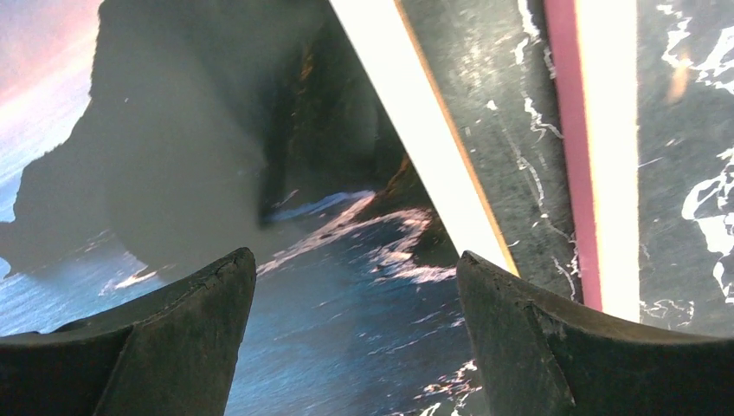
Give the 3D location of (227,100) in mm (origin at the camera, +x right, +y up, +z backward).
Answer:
(-46, 39, -129)

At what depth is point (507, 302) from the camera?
9.8 cm

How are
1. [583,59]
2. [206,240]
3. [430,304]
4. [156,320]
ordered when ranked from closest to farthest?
[156,320]
[583,59]
[206,240]
[430,304]

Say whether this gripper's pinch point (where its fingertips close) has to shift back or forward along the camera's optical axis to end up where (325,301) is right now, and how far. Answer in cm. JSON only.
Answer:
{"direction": "forward", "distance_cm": 3.2}

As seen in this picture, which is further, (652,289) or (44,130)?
(652,289)

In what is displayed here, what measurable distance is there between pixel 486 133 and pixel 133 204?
14.2cm

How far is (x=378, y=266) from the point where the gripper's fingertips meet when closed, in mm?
25

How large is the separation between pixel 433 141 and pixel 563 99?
0.162 ft

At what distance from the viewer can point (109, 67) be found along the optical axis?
0.401 ft

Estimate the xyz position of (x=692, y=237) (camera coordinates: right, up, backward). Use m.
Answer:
(0.156, -0.012, -0.174)

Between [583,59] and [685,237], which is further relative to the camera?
[685,237]

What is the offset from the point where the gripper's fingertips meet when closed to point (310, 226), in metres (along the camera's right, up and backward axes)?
(-0.019, 0.011, -0.009)

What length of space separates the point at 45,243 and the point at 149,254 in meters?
0.043

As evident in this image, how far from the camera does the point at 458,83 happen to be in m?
0.132

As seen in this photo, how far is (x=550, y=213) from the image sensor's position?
0.164m

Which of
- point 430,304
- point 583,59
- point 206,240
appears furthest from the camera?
point 430,304

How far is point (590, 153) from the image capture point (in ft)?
0.448

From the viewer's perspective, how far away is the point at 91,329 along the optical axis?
7.0cm

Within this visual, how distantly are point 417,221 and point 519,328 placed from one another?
7.4cm

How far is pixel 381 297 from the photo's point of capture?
7.15 inches

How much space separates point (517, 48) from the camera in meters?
0.127

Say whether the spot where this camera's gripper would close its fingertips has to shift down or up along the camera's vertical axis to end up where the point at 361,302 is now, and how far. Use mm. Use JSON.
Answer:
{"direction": "down", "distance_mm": 27}

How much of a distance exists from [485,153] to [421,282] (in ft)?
0.218

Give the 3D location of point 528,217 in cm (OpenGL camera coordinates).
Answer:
(7.4, -0.3, -16.5)

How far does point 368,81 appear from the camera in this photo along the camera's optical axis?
5.02 inches

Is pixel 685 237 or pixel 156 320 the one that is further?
pixel 685 237

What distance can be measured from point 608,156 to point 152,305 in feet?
0.512
